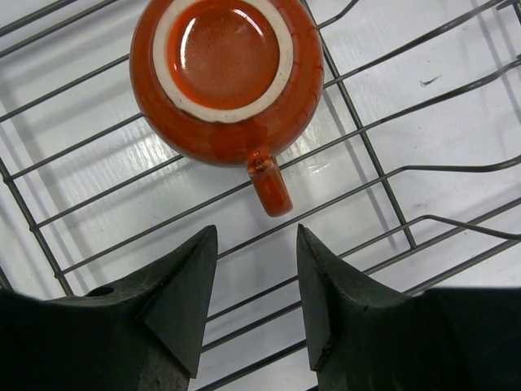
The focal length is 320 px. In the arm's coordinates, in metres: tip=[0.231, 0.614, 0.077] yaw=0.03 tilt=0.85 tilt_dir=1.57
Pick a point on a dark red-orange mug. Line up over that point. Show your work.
Dark red-orange mug: at (226, 72)
Where the gripper would land: (256, 220)
Offset right in the picture ≈ -0.010 m
Offset up in the picture ≈ 0.063 m
Picture right, in the arm's axes = (cos(yaw), sin(yaw)) = (cos(0.03), sin(0.03)) = (1.000, 0.030)
Picture up, in the arm's axes = (-sin(yaw), cos(yaw)) = (-0.030, 1.000)
Move = offset right × picture right + offset up × picture up = -0.010 × (1.000, 0.030) + 0.063 × (-0.030, 1.000) = (-0.012, 0.063) m
Target = tip + move = (0.231, 0.614) + (-0.012, 0.063) = (0.219, 0.677) m
Distance to move = √((-0.012)² + 0.063²) = 0.064 m
Already lined up (within 0.02 m)? 0.064 ≥ 0.02, so no
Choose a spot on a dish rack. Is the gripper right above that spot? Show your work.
Dish rack: at (402, 173)
Where the gripper would land: (256, 220)
Offset right in the picture ≈ 0.093 m
Offset up in the picture ≈ 0.030 m
Picture right, in the arm's axes = (cos(yaw), sin(yaw)) = (cos(0.03), sin(0.03)) = (1.000, 0.030)
Picture up, in the arm's axes = (-sin(yaw), cos(yaw)) = (-0.030, 1.000)
Move = offset right × picture right + offset up × picture up = 0.093 × (1.000, 0.030) + 0.030 × (-0.030, 1.000) = (0.092, 0.033) m
Target = tip + move = (0.231, 0.614) + (0.092, 0.033) = (0.323, 0.647) m
Distance to move = √(0.092² + 0.033²) = 0.098 m
Lined up (within 0.02 m)? 0.098 ≥ 0.02, so no
